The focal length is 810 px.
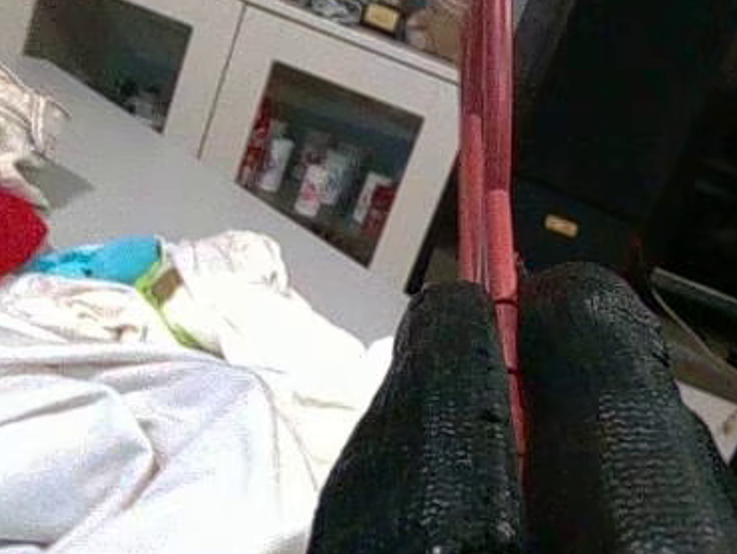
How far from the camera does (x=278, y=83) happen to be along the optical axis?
1.251 meters

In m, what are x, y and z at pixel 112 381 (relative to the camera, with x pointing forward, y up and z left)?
(0.292, -0.036, 0.088)

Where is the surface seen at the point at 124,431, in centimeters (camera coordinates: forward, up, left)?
(27.0, -4.9, 7.7)

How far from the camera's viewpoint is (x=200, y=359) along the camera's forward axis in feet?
1.017

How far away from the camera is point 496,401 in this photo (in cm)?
7.0

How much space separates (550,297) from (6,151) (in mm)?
604

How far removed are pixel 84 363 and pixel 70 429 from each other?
4.5 cm

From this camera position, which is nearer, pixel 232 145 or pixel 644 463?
pixel 644 463

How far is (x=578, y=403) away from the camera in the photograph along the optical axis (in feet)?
0.226

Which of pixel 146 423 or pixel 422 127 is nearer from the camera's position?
pixel 146 423

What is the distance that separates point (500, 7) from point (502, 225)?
35 millimetres

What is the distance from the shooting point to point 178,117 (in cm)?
124.5

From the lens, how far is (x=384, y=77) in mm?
1189

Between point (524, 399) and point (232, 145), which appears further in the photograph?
point (232, 145)

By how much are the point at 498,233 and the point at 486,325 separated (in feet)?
0.083

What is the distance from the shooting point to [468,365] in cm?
7.4

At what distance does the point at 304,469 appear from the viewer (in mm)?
275
